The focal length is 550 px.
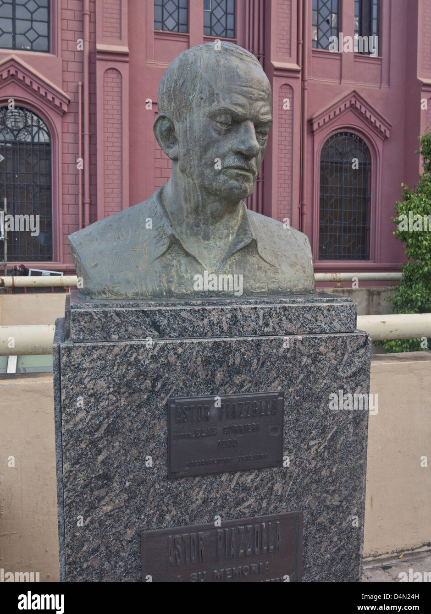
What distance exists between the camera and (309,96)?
37.1 feet

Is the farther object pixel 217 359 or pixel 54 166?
pixel 54 166

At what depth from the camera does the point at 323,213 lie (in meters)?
11.8

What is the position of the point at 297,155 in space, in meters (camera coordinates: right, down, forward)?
(1.62, -2.99, 10.88)

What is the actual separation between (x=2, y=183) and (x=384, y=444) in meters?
8.74

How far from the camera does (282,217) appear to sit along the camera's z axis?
1098 cm

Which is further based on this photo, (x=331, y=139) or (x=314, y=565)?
(x=331, y=139)

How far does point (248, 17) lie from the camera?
10731 millimetres

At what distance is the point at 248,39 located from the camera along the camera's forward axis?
35.4 feet

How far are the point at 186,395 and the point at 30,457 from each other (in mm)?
1251

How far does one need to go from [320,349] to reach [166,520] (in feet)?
2.83

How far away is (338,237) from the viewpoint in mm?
12097

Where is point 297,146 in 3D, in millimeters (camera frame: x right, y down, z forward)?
(1617, -3149, 10838)

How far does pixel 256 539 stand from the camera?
215 centimetres

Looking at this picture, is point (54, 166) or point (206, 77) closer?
point (206, 77)

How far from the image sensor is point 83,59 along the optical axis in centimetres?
967

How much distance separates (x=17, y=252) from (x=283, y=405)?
8962 mm

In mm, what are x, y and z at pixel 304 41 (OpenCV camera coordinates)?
(1761, -5265, 10938)

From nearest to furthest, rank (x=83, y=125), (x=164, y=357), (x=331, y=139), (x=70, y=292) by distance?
(x=164, y=357)
(x=70, y=292)
(x=83, y=125)
(x=331, y=139)

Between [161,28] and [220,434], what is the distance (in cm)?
1024

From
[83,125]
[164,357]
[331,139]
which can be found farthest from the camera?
[331,139]

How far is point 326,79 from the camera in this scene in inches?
451

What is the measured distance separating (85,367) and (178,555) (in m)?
0.80
